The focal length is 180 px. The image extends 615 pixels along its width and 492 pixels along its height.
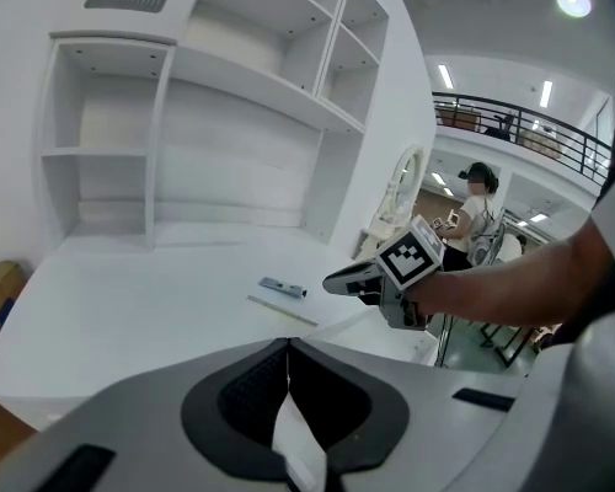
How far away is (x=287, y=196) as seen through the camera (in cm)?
88.8

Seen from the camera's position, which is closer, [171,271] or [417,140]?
[171,271]

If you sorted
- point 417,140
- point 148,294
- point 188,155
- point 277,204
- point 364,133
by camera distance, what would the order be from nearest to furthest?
point 148,294, point 188,155, point 364,133, point 277,204, point 417,140

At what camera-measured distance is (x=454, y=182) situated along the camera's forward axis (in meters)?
3.91

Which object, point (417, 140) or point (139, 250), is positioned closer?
point (139, 250)

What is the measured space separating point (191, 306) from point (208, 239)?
0.31m

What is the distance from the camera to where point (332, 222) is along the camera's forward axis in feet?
2.81

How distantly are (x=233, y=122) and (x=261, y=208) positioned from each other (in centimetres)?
38.1

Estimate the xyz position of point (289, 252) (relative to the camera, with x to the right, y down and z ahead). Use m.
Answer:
(-0.063, 0.024, 0.657)

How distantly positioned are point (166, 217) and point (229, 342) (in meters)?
0.55

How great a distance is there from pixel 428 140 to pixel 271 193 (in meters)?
2.01

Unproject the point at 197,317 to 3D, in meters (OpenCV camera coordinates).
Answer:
(-0.190, 0.127, 0.279)

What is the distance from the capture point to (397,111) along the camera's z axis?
116.9 centimetres

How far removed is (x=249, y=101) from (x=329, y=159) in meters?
0.43

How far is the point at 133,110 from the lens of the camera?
353 millimetres

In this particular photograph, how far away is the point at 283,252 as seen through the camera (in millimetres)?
641

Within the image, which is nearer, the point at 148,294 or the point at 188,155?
the point at 148,294

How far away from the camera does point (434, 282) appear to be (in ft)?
0.79

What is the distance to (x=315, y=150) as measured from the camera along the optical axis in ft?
2.86

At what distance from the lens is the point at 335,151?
2.652 feet

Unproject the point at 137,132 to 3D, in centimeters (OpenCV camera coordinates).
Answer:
(-52.6, -36.9, 39.2)

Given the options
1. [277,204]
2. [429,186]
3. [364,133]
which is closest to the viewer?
[364,133]

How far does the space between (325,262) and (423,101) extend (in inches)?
74.86
